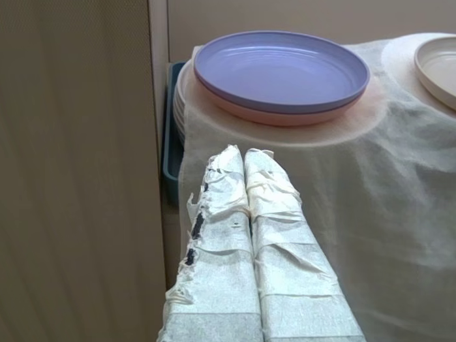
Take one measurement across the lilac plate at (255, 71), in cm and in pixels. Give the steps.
Actual span ≈ 19.2 cm
Endpoints: (192, 63), (366, 85)
Span in the image = √((366 - 192)² + (85 - 63)²) = 175 px
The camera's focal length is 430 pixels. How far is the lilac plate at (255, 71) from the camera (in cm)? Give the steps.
Depth = focal length · actual span / span in the image = 430 · 19.2 / 175 = 47.2 cm
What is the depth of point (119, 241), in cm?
43.0
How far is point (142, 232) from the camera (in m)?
0.422
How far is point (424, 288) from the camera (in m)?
0.458
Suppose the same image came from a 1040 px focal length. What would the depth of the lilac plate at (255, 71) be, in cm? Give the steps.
Depth = focal length · actual span / span in the image = 1040 · 19.2 / 175 = 114.1 cm
